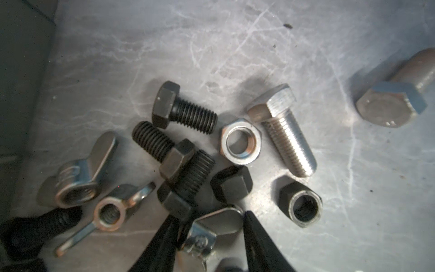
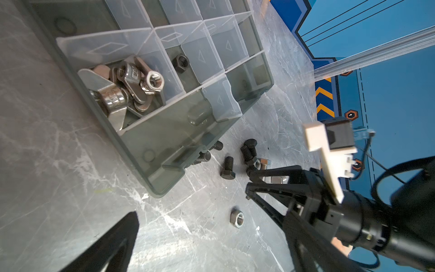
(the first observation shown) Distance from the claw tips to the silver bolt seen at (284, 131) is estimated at 2.6 inches.
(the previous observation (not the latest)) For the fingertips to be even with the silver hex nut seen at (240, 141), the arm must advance 0.9 inches.
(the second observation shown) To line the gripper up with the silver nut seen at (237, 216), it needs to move 1.8 inches right.
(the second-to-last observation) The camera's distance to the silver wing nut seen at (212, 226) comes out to 3.3 inches.
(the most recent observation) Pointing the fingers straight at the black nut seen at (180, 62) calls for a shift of 1.6 inches left and 2.9 inches up.
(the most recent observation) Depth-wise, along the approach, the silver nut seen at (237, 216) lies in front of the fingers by 4.4 inches.
